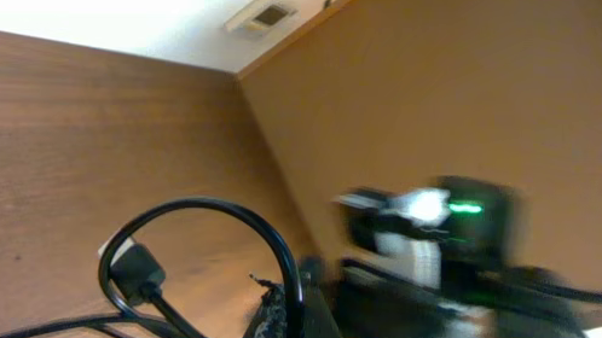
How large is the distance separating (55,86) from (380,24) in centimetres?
66.1

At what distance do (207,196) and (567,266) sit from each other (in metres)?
0.719

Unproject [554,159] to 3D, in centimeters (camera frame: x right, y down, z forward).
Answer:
(49.3, -1.8, 75.8)

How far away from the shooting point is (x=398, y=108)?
890mm

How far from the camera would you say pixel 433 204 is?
311mm

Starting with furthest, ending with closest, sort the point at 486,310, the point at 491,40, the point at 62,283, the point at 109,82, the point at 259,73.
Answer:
the point at 259,73
the point at 491,40
the point at 109,82
the point at 62,283
the point at 486,310

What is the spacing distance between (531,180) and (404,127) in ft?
0.910

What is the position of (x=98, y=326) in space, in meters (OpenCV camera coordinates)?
(-0.244, 0.190, 0.469)

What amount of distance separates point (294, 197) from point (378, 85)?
35.6cm

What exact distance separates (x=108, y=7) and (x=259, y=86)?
496 millimetres

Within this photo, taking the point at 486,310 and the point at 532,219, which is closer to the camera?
the point at 486,310

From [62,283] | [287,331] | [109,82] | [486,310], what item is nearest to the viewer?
[287,331]

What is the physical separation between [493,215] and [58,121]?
0.558 m

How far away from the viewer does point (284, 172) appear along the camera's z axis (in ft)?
3.422

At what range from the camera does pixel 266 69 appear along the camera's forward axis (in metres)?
1.039

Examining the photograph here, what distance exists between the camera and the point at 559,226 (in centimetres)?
76.7

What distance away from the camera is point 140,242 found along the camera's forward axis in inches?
22.76

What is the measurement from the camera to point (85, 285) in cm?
47.8

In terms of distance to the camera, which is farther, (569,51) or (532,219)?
(532,219)

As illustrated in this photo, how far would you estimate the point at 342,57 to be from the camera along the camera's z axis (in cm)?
93.9

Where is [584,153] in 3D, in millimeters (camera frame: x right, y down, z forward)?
(535, -29, 733)

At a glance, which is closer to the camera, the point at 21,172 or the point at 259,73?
the point at 21,172

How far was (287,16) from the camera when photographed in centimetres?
86.8
